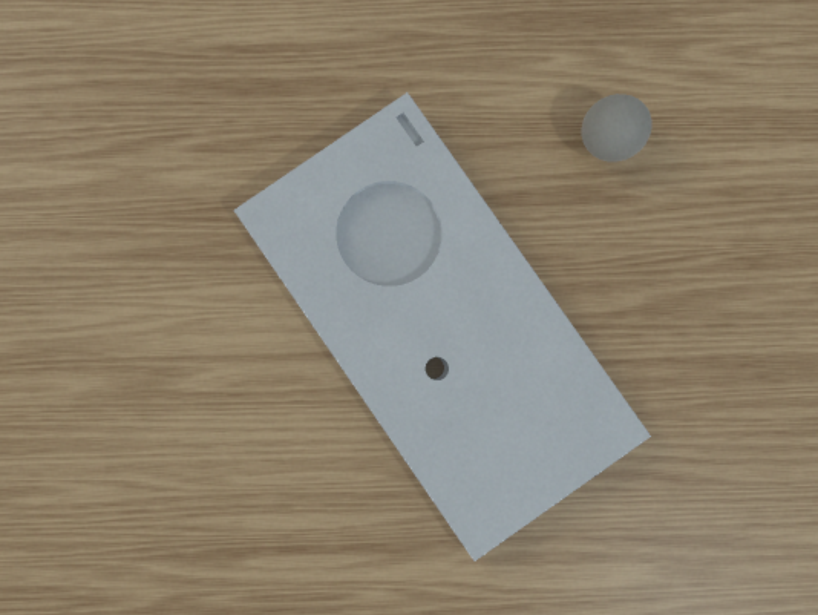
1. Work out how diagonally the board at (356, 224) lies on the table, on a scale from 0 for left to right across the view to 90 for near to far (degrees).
55 deg
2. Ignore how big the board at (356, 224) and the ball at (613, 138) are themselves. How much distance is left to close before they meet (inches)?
2 inches
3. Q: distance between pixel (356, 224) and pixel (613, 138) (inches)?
5 inches
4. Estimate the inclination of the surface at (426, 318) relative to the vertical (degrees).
90 deg
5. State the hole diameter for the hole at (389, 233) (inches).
2 inches
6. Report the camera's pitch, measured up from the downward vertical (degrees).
6 deg
